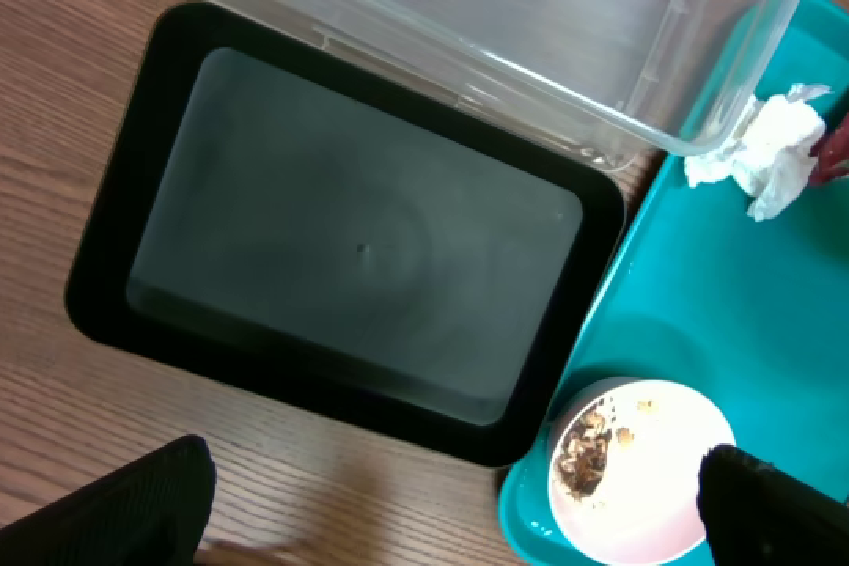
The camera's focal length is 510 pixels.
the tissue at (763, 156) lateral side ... right
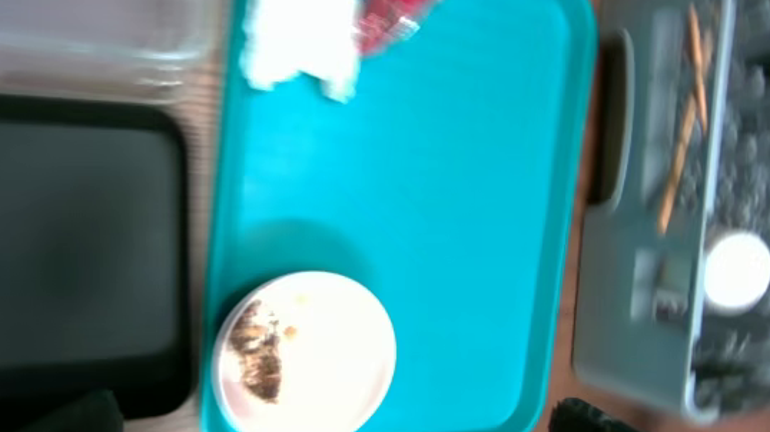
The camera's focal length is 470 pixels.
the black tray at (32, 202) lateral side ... left
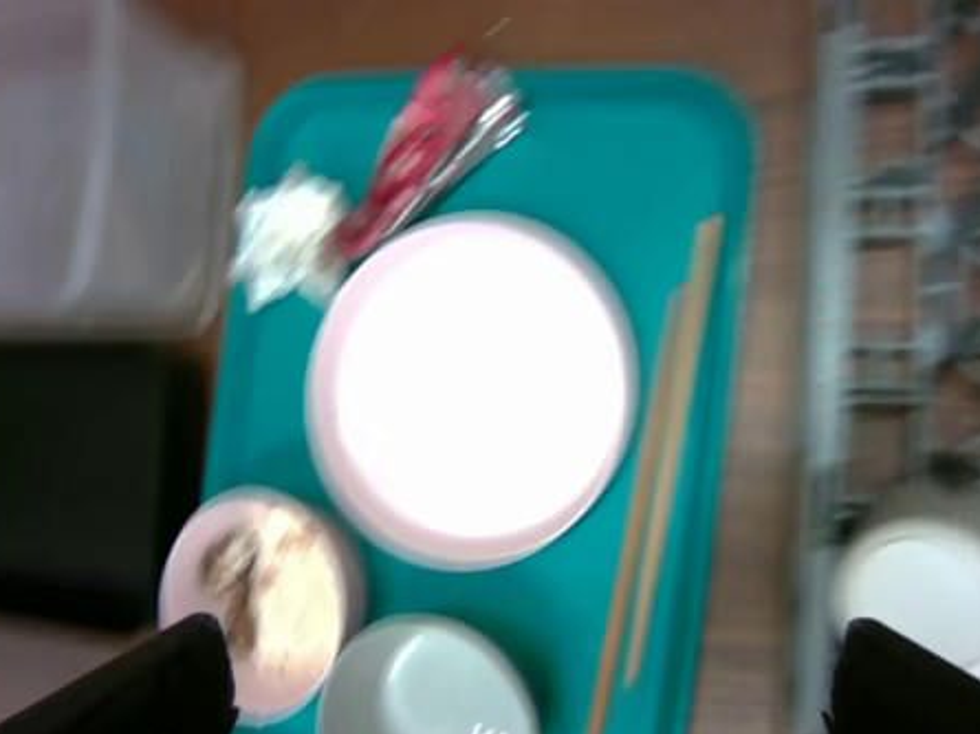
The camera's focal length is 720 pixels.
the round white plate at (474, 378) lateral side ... left
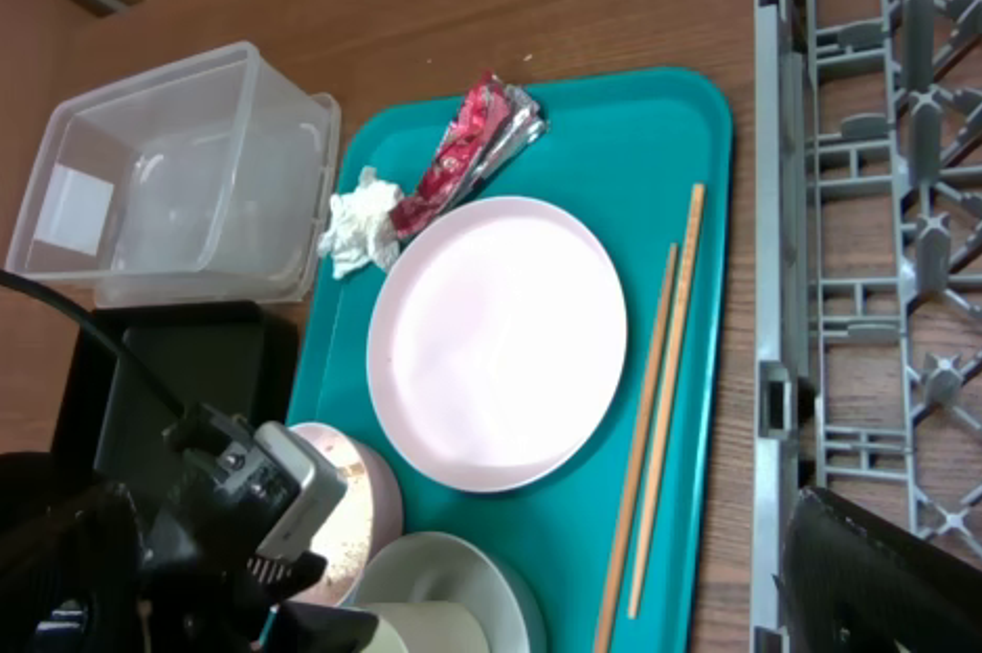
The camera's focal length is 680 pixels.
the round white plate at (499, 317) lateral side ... right
